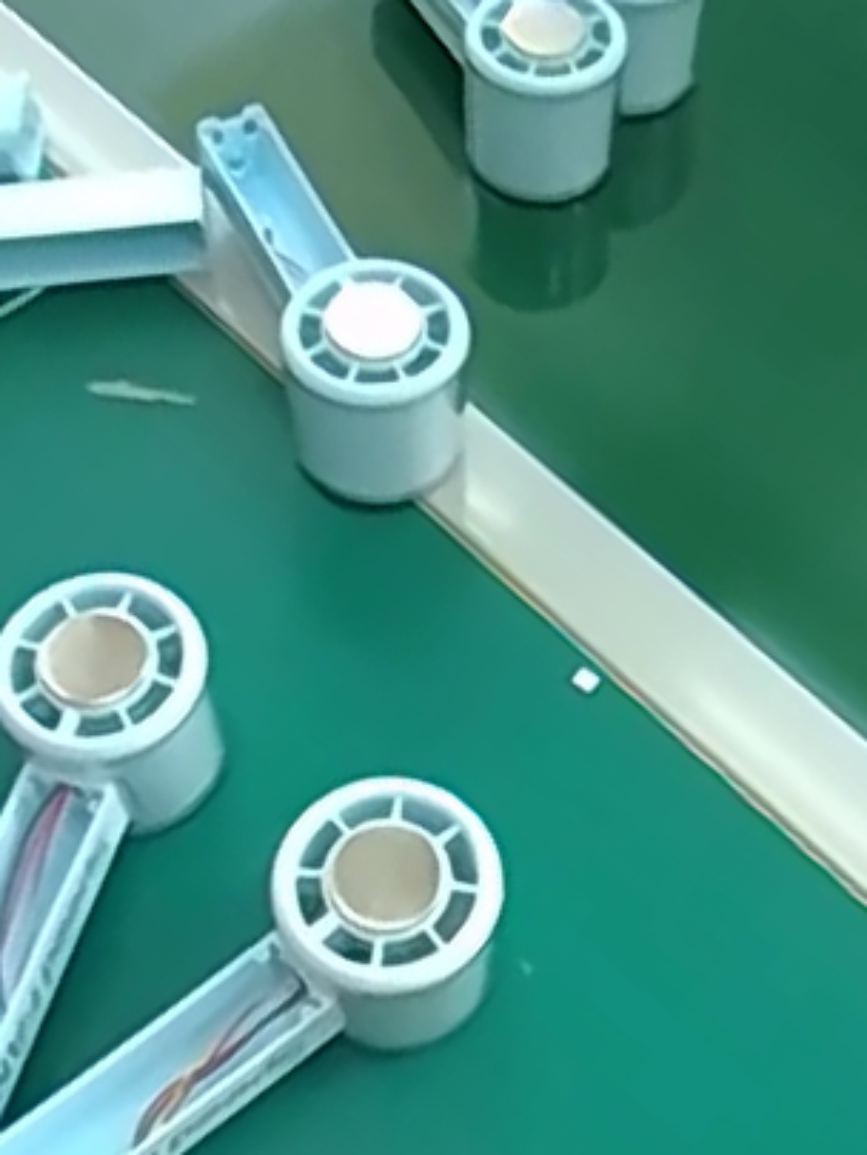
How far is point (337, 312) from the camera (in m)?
0.52
